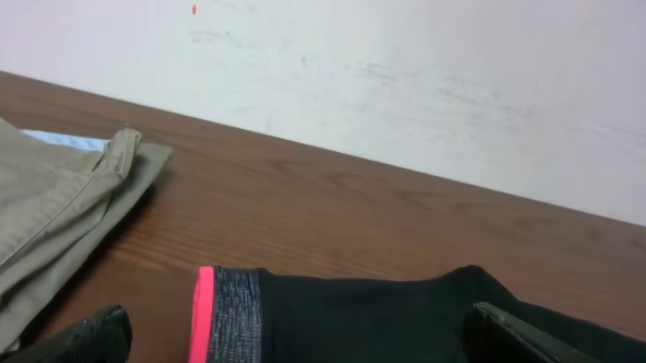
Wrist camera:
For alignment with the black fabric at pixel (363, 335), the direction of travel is right.
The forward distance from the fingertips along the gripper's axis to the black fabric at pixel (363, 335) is 14.7 centimetres.
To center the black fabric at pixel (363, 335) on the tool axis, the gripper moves 5.4 centimetres to the right and 16.3 centimetres down.
